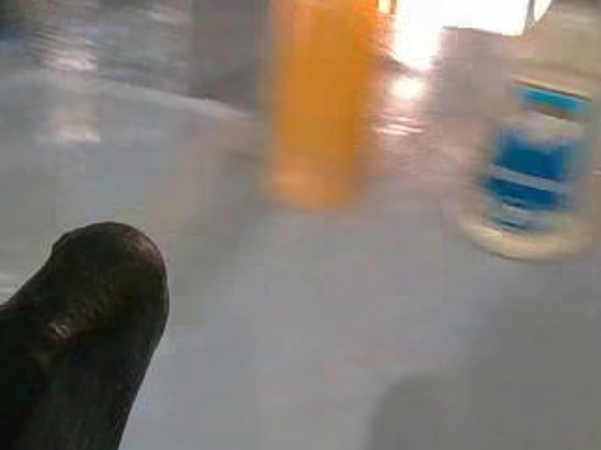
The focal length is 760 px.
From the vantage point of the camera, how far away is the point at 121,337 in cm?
8.3

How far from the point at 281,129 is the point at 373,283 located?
0.268 ft

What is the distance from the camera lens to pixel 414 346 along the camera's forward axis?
9.78 inches

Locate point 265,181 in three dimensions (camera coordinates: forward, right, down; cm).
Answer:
(36.0, -1.7, -2.0)

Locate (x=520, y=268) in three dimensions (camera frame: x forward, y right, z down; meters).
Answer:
(0.303, 0.089, 0.018)

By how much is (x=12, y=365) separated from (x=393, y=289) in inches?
8.76

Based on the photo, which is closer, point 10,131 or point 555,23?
point 555,23

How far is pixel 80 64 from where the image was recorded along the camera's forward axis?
0.39 meters

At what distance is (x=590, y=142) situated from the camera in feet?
0.98

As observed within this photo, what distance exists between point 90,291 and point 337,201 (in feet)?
0.88

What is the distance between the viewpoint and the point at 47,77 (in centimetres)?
47.0

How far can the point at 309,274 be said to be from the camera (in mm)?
286

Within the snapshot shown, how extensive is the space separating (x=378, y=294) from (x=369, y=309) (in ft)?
0.04

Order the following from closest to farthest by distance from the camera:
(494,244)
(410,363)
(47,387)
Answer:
(47,387), (410,363), (494,244)

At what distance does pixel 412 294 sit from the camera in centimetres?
27.8

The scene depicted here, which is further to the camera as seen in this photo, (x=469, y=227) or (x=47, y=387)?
(x=469, y=227)

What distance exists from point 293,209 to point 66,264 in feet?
0.81

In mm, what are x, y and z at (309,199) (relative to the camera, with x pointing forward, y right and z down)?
(342, 4, -11)

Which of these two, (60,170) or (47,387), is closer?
(47,387)

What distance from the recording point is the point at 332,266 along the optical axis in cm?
29.2

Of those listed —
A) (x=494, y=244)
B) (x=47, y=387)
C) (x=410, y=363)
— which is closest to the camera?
(x=47, y=387)

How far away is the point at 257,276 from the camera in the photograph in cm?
28.2

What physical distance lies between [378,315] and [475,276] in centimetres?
5.2
